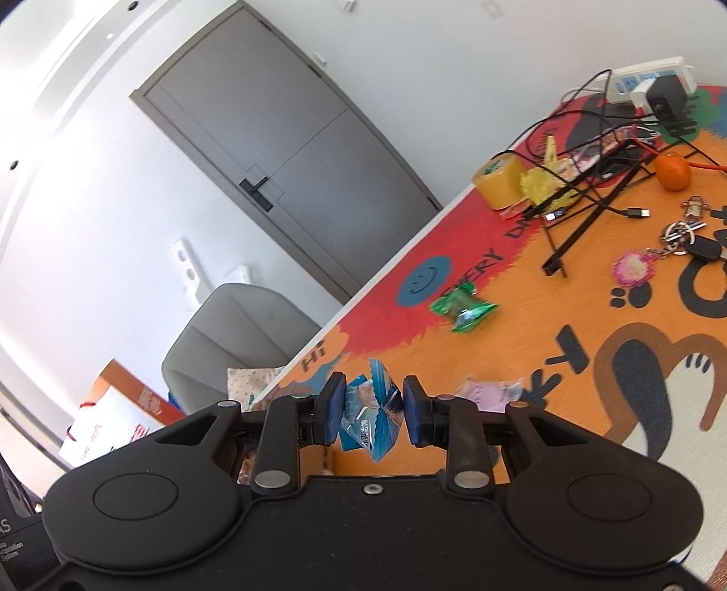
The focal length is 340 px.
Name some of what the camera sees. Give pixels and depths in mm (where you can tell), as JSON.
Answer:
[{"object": "white power strip", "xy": [649, 73]}, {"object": "small crumpled blue packet", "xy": [370, 416], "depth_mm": 122}, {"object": "pink charm", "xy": [633, 268], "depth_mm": 231}, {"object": "pink wrapper", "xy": [488, 393], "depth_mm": 244}, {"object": "small green snack bag", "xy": [461, 307], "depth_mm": 327}, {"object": "wire stand", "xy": [586, 200]}]

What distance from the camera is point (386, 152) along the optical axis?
6.221 feet

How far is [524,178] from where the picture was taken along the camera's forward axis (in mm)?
374

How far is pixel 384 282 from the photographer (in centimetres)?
56.3

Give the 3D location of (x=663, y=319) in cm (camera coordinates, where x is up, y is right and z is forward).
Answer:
(-1.4, 21.8, 18.6)

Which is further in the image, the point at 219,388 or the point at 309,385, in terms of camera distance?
the point at 219,388

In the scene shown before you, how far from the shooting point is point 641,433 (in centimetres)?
15.3

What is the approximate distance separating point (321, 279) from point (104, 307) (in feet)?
4.82

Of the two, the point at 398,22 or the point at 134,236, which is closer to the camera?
the point at 398,22

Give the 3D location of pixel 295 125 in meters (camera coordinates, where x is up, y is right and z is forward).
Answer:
(0.989, -0.442, 1.713)

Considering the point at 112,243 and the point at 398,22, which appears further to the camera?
the point at 112,243

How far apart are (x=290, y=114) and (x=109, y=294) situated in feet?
5.13

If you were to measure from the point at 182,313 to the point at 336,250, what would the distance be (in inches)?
40.73

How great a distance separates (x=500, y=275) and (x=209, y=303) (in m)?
0.93

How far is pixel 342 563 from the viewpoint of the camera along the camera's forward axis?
1.48 inches

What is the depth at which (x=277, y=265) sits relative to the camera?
6.383 feet

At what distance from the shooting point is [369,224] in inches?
79.51

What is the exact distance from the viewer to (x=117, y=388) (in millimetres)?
415
